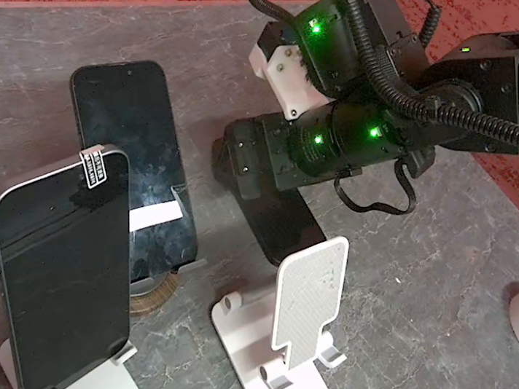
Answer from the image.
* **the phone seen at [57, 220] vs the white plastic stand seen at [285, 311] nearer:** phone
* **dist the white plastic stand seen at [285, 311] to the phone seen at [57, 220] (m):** 0.169
